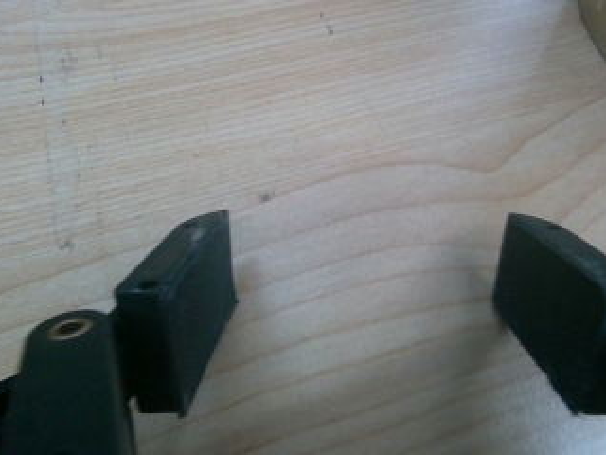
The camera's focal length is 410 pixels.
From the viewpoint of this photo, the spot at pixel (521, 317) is 80 mm away.
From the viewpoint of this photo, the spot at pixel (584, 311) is 64 mm away.
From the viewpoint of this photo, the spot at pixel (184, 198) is 121 mm away.
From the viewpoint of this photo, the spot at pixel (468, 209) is 114 mm away.
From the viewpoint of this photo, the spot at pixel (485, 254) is 108 mm away.
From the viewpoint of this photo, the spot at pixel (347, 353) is 100 mm away.
